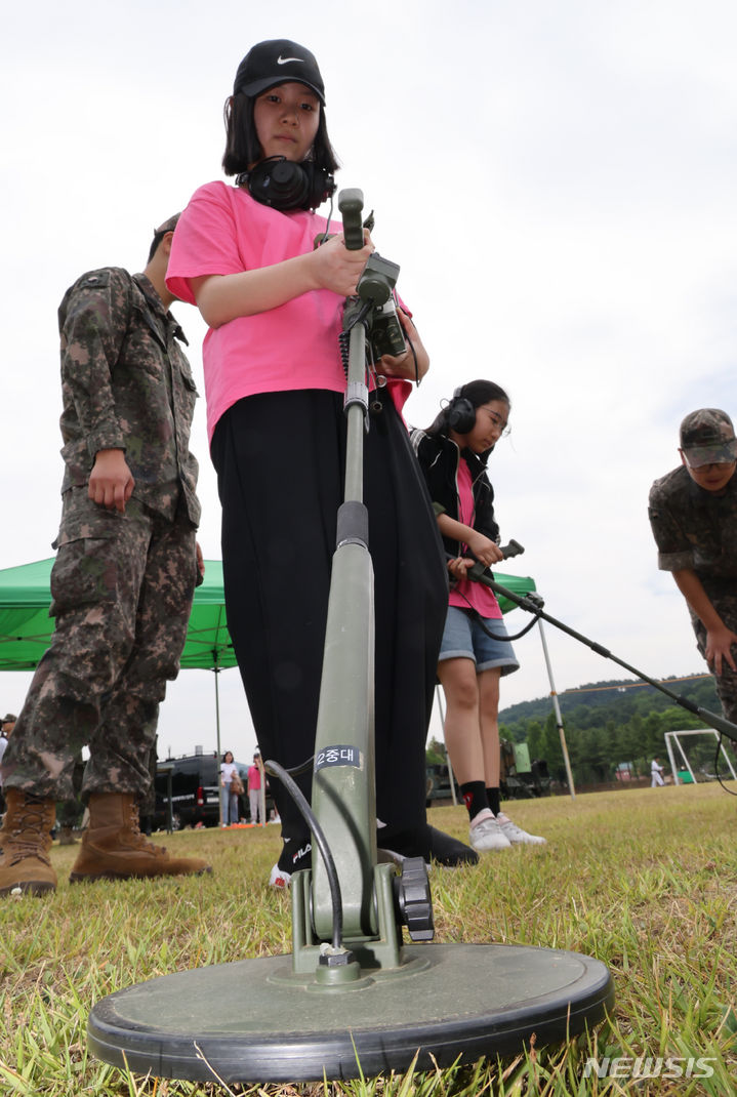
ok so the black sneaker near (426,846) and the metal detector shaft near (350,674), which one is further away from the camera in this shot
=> black sneaker
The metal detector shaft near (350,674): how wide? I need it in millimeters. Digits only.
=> 52
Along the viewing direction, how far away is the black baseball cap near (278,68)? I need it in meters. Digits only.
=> 1.871
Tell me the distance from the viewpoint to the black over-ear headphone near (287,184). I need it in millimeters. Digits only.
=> 1949
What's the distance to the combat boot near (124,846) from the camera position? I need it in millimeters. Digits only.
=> 2397
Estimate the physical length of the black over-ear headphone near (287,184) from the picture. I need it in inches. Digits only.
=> 7.1
